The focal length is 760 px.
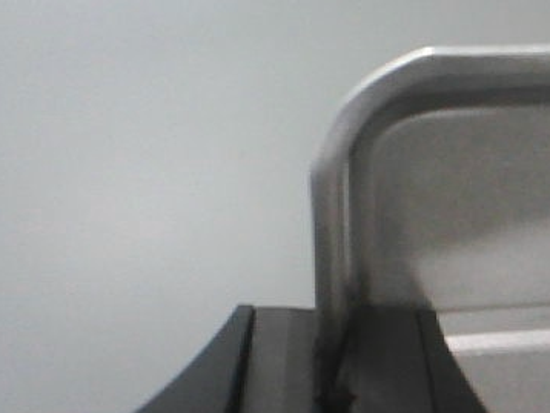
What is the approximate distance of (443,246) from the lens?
0.123 m

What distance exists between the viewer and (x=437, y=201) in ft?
0.396

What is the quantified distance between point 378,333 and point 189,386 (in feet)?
0.099

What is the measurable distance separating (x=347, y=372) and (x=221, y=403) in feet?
0.072

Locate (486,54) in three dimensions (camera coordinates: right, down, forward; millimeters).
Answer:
(32, -23, 112)

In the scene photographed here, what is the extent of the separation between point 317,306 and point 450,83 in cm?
4.0

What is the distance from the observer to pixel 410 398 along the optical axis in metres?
0.093

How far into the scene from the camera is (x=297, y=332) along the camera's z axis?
0.377 ft

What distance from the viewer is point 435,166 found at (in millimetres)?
119

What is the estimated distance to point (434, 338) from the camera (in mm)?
109

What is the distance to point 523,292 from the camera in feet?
0.420

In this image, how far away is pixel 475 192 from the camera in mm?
121

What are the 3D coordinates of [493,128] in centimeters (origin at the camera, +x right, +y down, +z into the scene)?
(3.5, -1.2, 11.8)

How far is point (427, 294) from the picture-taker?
12.5cm

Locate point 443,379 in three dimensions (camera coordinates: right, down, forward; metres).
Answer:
(0.022, 0.023, 0.098)

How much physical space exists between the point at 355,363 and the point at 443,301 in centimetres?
2.8

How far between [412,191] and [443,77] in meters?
0.019
